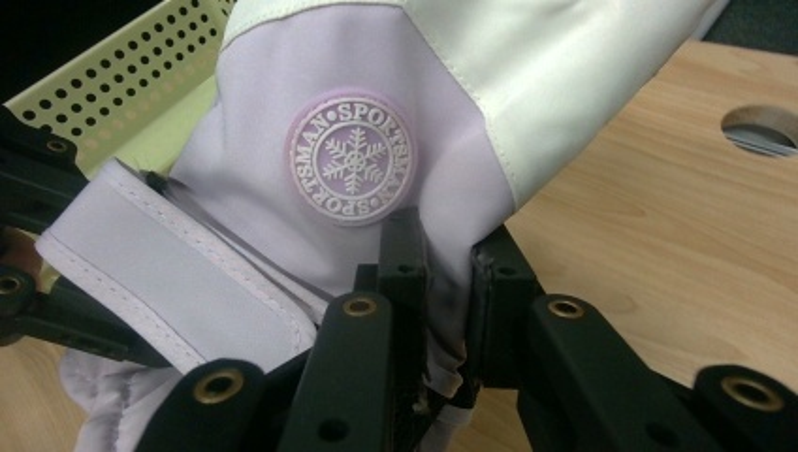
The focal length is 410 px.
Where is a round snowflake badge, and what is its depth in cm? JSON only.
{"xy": [352, 155], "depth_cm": 9.1}
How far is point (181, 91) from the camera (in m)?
0.427
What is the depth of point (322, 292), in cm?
10.6
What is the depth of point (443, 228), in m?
0.095
